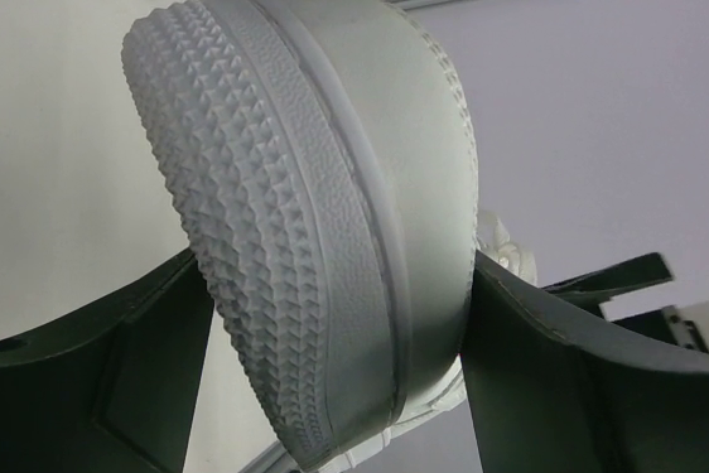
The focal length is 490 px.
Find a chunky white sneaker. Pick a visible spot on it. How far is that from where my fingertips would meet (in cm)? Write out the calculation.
Where the fingertips would meet: at (331, 253), depth: about 14.9 cm
Chunky white sneaker: at (305, 120), depth: about 8.3 cm
Forward = object depth - fingertip depth = 8.3 - 14.9 = -6.6 cm
Right of the fingertips: about -0.5 cm
Down from the fingertips: about -3.1 cm
Total distance = sqrt(forward^2 + right^2 + down^2) = sqrt((-6.6)^2 + (-0.5)^2 + (-3.1)^2) = 7.3 cm
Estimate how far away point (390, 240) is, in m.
0.089
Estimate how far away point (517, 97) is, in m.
0.835
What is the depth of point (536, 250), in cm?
79.6
